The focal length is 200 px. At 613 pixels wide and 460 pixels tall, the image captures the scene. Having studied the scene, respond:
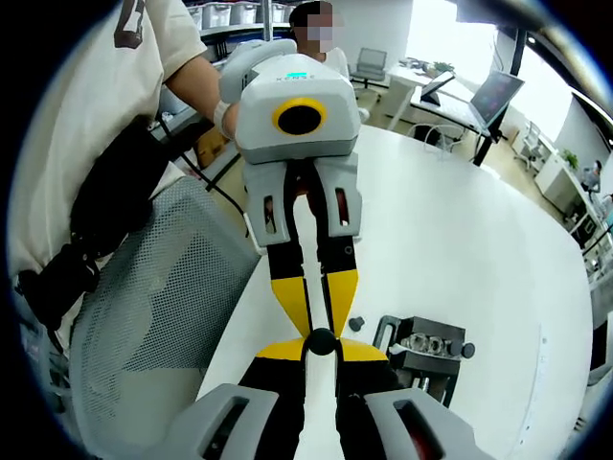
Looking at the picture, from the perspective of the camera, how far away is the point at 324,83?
7.6cm

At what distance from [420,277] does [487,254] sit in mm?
178

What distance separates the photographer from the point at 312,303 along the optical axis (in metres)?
0.252

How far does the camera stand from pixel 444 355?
165mm

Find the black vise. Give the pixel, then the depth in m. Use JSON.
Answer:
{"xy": [418, 362], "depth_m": 0.170}

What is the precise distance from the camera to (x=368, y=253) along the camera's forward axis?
0.291m

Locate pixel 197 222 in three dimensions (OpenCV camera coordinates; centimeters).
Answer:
(-14.5, -2.4, 21.9)

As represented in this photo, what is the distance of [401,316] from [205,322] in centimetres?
27.4

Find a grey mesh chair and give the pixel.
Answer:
(154,317)

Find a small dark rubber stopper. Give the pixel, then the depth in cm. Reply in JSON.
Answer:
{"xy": [321, 341], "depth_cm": 11.7}

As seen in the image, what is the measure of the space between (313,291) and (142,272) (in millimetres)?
220

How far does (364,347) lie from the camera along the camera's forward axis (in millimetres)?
95

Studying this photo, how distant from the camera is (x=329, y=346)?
11.7 cm

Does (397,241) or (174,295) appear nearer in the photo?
(174,295)

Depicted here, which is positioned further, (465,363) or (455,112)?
(455,112)

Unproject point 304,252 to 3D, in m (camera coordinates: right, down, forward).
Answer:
(-0.017, 0.015, 0.292)

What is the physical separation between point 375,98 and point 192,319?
3.443 meters

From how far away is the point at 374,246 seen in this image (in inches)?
11.70

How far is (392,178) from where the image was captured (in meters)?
0.383

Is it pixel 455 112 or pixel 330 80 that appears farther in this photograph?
pixel 455 112
